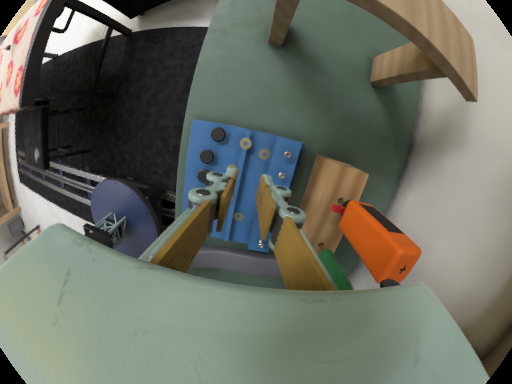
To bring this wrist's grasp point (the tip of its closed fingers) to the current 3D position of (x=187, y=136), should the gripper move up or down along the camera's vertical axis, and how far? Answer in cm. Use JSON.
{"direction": "up", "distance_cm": 9.4}

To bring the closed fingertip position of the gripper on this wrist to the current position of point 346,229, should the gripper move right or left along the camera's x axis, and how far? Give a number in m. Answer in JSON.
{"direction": "right", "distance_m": 0.118}

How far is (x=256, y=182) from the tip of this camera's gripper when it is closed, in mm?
109

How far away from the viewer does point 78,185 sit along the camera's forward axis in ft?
3.024

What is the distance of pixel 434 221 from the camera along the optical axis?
0.216 m

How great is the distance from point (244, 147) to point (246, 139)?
13mm

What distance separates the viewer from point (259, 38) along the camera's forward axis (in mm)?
227

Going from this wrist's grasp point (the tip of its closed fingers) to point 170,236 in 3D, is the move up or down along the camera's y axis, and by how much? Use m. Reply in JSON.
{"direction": "down", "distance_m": 0.022}

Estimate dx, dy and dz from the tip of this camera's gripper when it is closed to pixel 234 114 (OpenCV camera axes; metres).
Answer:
(-0.025, -0.125, 0.077)

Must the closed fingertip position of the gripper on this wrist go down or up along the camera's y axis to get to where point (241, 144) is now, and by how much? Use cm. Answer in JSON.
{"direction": "up", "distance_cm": 7.2}

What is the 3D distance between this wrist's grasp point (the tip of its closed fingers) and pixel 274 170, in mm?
98

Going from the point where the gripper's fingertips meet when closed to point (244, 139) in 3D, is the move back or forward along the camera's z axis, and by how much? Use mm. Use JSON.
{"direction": "forward", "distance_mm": 72}

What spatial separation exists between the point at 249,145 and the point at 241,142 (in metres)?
0.013

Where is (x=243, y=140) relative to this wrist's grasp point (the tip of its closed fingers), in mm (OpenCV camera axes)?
(-9, -78, 72)

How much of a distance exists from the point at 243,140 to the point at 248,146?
0.040ft

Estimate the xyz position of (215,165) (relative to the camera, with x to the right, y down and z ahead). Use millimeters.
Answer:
(-68, -44, 296)

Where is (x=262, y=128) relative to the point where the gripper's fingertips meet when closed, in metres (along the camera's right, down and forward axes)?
(0.021, -0.103, 0.086)

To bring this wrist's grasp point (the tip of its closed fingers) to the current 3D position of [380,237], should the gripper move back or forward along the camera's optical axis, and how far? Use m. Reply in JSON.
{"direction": "back", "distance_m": 0.066}

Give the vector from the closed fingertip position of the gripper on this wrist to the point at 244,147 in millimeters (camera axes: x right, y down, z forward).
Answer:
(-8, -68, 76)

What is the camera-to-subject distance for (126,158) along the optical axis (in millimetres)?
899
